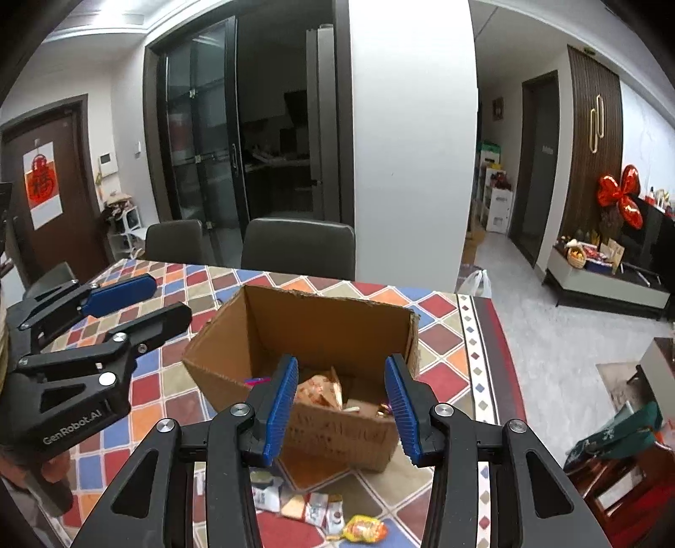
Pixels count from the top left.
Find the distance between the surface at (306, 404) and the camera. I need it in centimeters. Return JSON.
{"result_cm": 19.0}
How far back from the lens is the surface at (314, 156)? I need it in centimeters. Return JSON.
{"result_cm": 143.3}
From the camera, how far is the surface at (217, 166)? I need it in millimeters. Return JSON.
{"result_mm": 1452}
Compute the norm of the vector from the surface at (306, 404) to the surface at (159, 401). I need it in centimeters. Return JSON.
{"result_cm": 33.1}
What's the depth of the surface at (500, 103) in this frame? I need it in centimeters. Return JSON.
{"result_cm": 250.0}
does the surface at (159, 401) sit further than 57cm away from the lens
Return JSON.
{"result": false}
